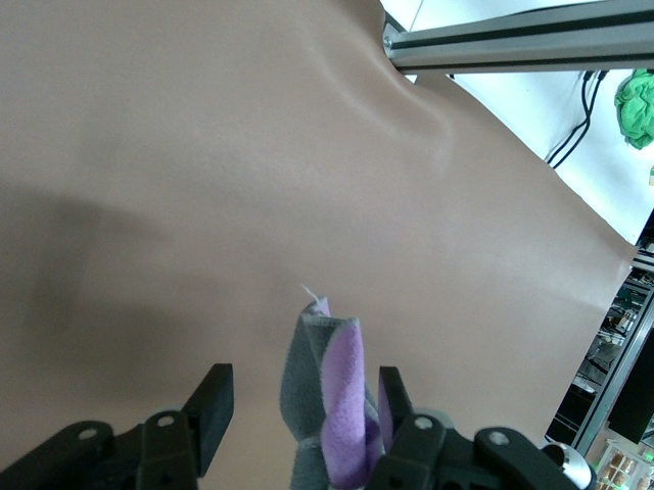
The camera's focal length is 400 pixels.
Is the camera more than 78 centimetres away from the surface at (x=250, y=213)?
No

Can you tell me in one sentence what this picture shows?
A black gripper is at a folded grey and purple cloth in front of a large smooth beige surface, with metal framing, cables and a green bundle off to the right.

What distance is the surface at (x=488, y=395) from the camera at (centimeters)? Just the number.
98.9

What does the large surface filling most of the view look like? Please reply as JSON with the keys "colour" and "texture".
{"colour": "beige", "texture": "smooth with a slight sheen and a few wrinkles"}

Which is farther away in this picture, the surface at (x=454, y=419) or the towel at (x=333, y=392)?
surface at (x=454, y=419)

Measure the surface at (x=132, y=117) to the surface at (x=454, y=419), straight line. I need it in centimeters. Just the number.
89.6

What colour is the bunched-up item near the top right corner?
Bright green

